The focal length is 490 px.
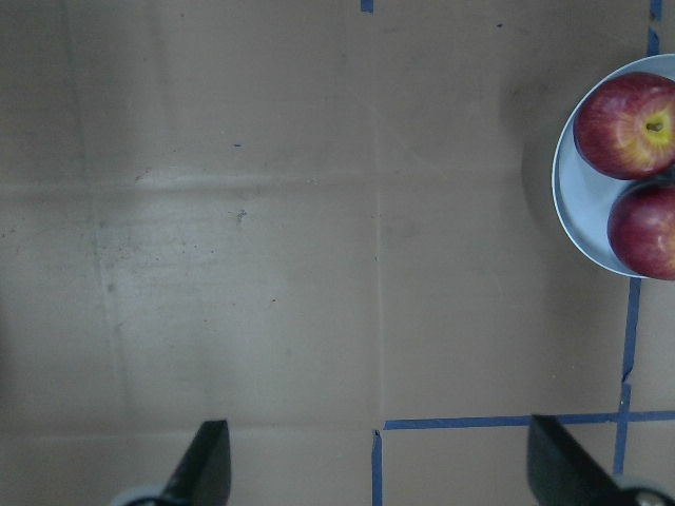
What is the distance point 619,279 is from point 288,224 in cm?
29.7

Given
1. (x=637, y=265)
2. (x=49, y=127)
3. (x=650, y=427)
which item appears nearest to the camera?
(x=637, y=265)

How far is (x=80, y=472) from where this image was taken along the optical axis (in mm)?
471

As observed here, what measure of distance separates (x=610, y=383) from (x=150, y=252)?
0.436 m

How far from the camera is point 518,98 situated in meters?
0.406

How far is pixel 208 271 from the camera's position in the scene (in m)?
0.436

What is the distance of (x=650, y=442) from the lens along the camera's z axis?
0.464 m

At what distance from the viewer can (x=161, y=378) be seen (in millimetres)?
454

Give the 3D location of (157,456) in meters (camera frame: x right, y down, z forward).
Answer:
(-0.174, 0.194, 0.469)

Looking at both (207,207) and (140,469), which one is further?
(140,469)

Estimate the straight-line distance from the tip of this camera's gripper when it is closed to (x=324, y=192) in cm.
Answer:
28.5

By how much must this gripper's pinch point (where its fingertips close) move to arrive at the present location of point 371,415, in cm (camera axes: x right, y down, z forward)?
(1.9, 9.4, 30.1)

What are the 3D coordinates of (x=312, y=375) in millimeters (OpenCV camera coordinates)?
(-24, 112, 454)

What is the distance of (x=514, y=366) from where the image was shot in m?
0.451

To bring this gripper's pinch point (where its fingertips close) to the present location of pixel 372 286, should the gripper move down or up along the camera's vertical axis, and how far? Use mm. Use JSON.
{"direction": "up", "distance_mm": 30}

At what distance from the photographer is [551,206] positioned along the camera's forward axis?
0.422 metres

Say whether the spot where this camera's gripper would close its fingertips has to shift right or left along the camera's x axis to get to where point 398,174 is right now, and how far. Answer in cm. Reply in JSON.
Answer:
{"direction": "right", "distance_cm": 3.8}

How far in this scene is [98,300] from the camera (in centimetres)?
44.0

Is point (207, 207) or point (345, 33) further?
point (207, 207)

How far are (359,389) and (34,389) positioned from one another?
0.995 feet

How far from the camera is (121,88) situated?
407 mm

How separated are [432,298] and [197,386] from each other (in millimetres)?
232

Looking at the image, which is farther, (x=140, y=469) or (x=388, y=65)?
(x=140, y=469)

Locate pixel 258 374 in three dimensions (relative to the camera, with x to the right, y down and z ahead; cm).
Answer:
(-7.4, 11.1, 45.4)

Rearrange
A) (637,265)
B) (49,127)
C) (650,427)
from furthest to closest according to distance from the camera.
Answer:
1. (650,427)
2. (49,127)
3. (637,265)

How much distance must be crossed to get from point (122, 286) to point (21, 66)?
0.200 metres

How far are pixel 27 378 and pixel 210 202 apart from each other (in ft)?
0.791
